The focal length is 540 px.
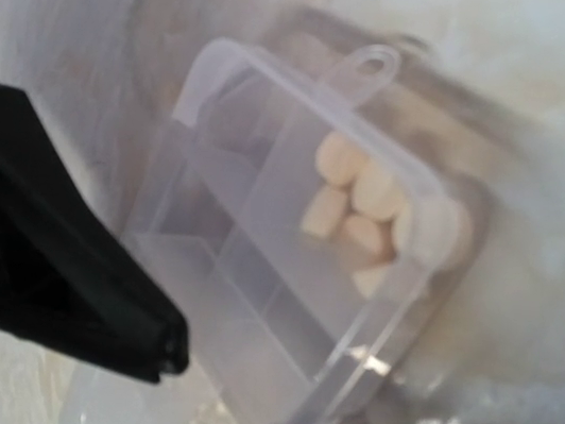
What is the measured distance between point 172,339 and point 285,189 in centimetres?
4.0

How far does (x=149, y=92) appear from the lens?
0.169 metres

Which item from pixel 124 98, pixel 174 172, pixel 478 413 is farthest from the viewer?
pixel 124 98

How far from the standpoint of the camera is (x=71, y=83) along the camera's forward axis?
8.84 inches

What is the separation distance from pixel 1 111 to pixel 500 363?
113mm

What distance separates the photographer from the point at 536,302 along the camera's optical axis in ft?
0.249

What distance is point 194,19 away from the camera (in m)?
0.153

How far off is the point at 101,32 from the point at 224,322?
139 millimetres

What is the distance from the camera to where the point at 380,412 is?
3.70 inches

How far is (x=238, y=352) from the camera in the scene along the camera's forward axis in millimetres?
122

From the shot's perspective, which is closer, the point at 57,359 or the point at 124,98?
the point at 124,98

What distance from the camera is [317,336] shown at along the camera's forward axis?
105 mm

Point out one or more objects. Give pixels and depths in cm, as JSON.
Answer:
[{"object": "pills", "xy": [374, 210], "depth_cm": 9.5}, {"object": "box", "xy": [278, 311], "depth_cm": 11.4}]

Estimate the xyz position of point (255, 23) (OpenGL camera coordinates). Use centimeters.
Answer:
(-0.7, 4.7, -13.2)

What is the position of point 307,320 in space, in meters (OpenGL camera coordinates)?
(0.005, -0.022, -0.108)

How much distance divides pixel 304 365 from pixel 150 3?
0.134m

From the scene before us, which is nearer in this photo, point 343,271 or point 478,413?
point 478,413

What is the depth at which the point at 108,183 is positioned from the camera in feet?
0.604
